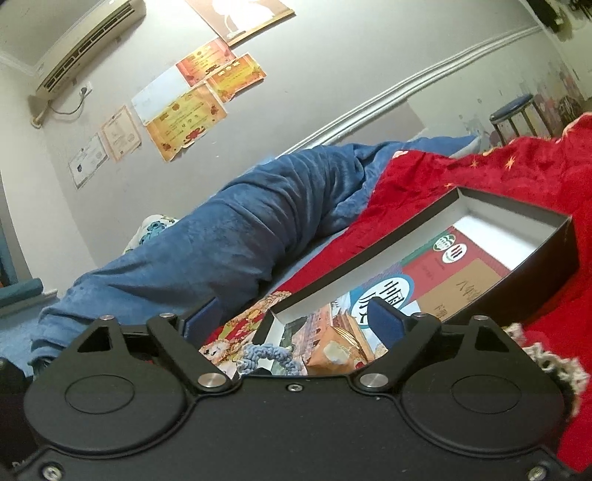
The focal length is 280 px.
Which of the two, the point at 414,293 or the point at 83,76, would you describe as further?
the point at 83,76

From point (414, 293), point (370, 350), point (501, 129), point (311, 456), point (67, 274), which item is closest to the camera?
point (311, 456)

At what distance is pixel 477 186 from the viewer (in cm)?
36.4

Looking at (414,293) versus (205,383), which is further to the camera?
(414,293)

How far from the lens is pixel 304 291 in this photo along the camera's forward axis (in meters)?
0.387

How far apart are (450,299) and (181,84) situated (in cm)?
148.7

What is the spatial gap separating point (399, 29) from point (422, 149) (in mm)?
1117

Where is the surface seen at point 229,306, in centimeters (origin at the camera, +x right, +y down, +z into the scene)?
(-16.0, 18.0, 65.0)

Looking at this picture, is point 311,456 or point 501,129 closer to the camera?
point 311,456

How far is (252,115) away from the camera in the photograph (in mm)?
1219

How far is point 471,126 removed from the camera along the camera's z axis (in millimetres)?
1219

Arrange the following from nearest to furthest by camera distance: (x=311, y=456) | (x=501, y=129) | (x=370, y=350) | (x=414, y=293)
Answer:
(x=311, y=456) → (x=370, y=350) → (x=414, y=293) → (x=501, y=129)

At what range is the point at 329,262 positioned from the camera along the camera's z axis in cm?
55.7

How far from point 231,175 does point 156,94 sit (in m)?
0.653

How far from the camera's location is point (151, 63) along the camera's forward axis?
1.188m

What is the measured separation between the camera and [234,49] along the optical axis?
119.2 cm

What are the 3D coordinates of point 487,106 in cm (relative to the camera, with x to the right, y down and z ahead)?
(114.3, -75.3, 121.0)

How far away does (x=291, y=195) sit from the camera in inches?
29.44

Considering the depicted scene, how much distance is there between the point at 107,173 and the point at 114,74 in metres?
0.637

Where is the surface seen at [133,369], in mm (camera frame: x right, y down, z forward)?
(-40, 33, 53)

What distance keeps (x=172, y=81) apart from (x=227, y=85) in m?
0.321

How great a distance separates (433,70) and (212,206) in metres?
1.388

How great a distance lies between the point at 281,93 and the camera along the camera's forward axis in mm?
1213
